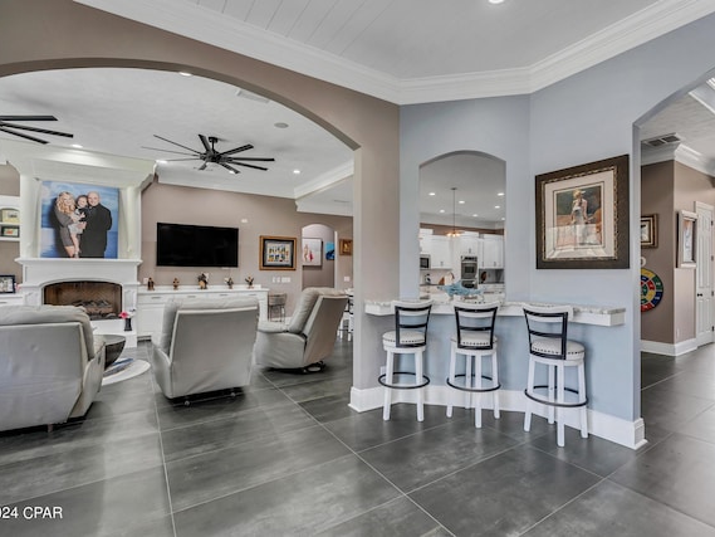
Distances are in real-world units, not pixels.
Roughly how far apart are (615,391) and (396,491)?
6.24 feet

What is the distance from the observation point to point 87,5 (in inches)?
95.4

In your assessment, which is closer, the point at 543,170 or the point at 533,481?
the point at 533,481

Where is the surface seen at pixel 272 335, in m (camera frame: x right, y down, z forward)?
(-1.08, 0.85, 4.72)

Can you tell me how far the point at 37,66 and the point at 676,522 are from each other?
4441 mm

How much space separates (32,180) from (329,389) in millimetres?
5771

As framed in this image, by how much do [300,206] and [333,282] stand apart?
9.69 ft

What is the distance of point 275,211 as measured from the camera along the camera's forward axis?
8.46 metres

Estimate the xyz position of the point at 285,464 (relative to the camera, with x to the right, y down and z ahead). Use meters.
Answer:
(-0.48, 1.32, 2.48)

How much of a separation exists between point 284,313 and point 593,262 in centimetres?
681

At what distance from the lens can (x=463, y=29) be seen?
110 inches

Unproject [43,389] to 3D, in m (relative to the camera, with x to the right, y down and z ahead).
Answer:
(-2.41, 0.93, 2.93)

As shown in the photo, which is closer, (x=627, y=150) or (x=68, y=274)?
(x=627, y=150)

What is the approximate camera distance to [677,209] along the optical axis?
17.6ft

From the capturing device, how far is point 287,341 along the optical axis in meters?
4.64

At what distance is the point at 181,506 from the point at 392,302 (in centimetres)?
204

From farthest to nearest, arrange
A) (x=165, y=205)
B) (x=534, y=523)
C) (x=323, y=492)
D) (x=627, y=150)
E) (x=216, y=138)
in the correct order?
(x=165, y=205) → (x=216, y=138) → (x=627, y=150) → (x=323, y=492) → (x=534, y=523)

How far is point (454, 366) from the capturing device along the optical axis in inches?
128

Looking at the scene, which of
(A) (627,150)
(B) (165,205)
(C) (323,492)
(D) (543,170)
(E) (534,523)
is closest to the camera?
(E) (534,523)

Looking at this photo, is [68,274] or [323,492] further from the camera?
[68,274]

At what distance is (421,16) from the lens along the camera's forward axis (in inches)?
105

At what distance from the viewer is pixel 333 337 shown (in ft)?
15.9

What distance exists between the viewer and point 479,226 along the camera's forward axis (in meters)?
11.9
